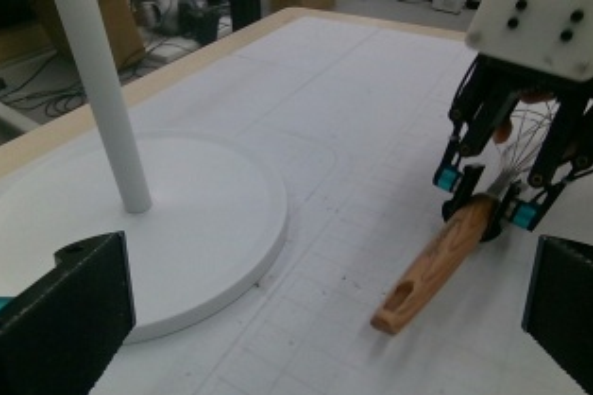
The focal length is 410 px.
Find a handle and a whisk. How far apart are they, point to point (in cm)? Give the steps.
Handle: pixel (427, 274), depth ~ 21.8 cm
Whisk: pixel (444, 254), depth ~ 22.9 cm
Difference in the image plane ~ 1.7 cm
Depth difference = 22.9 - 21.8 = 1.1 cm
Straight-line distance = sqrt(difference in the image plane**2 + depth difference**2) = sqrt(1.7**2 + 1.1**2) = 2.0 cm
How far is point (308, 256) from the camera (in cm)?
26.6
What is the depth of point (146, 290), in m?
0.233
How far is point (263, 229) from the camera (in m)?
0.270
